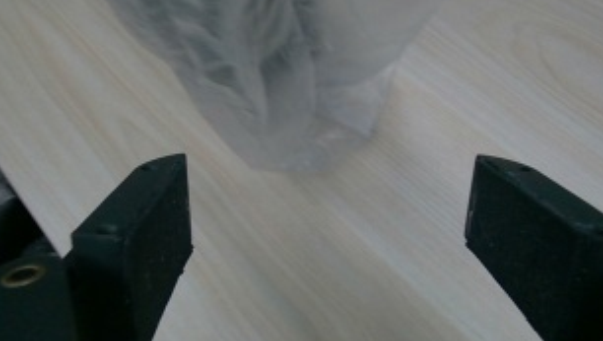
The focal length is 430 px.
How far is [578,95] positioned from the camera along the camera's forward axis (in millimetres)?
217

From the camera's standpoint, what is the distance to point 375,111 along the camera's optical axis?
220 mm

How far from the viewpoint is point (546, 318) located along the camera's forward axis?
0.255ft

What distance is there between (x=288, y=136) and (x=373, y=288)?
8.3 cm

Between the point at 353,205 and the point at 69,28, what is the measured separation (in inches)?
8.03

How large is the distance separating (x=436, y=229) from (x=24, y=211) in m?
0.234

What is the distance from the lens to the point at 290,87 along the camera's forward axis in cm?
22.3

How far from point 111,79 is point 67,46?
4.2 centimetres

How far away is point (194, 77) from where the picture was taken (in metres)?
0.226

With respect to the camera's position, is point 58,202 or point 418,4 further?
point 418,4

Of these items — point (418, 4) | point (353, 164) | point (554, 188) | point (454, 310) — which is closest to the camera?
point (554, 188)

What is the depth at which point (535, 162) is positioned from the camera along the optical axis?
20.6 centimetres

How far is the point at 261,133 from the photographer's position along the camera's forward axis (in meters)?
0.218

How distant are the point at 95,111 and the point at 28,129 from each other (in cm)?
3.9

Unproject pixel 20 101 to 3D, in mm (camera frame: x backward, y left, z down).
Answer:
(-239, 162, -40)

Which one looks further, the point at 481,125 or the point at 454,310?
the point at 481,125

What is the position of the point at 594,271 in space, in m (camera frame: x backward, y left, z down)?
(-0.069, -0.047, 0.016)

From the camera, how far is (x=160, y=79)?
236mm

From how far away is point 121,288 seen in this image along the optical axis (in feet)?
0.223

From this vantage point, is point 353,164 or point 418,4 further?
point 418,4

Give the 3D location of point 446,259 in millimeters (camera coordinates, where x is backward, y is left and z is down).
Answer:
(-192, -64, 39)

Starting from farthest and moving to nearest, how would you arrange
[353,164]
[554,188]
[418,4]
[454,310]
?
[418,4]
[353,164]
[454,310]
[554,188]
